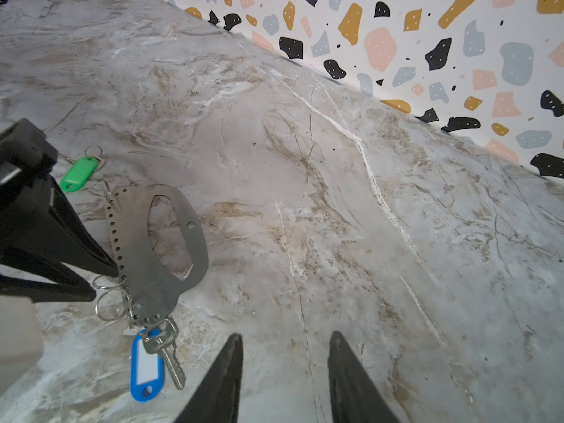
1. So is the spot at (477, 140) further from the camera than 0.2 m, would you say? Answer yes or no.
Yes.
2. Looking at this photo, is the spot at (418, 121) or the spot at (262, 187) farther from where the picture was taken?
spot at (418, 121)
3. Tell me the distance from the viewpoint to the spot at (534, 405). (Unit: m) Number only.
0.208
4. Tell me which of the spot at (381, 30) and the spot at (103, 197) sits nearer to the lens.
spot at (103, 197)
